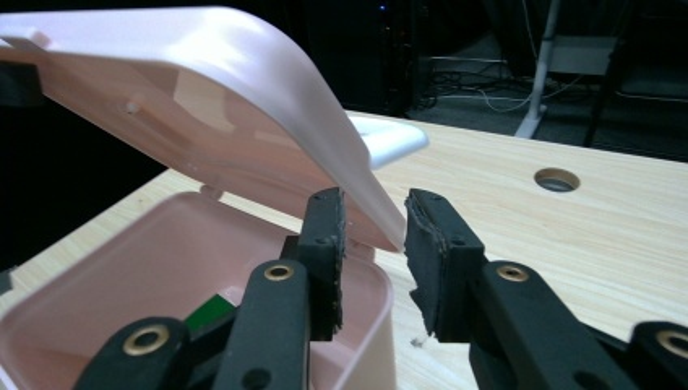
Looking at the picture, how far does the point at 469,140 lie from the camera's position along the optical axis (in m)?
0.522

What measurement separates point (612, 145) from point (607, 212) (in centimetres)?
134.3

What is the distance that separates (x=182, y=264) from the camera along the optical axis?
320 mm

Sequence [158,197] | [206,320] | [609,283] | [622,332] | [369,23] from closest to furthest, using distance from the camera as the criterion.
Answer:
[206,320], [622,332], [609,283], [158,197], [369,23]

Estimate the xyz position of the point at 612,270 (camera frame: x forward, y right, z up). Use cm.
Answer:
(32.1, 24.7, -7.0)

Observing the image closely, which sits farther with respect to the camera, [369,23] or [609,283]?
[369,23]

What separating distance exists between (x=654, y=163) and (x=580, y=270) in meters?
0.215

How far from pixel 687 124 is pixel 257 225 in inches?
76.20

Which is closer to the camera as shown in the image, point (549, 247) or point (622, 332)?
point (622, 332)

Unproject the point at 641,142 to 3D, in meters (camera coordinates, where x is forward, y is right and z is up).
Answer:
(1.408, 1.201, 0.210)

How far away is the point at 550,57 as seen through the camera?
4.661 ft

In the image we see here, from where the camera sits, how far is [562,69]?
142.8 cm

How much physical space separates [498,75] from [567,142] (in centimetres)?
71.3

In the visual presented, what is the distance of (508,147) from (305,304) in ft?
1.652

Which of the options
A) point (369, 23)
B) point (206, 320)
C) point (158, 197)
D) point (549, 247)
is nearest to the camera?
point (206, 320)

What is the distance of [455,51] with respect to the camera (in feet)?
6.878

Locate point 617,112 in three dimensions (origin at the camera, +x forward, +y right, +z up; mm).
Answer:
(1589, 1245, 370)

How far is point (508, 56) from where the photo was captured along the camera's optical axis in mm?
1868

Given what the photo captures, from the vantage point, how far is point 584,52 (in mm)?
1339

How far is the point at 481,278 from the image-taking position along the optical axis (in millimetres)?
69

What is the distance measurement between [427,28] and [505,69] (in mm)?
497

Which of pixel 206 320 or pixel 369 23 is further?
pixel 369 23

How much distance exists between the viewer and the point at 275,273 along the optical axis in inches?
2.76
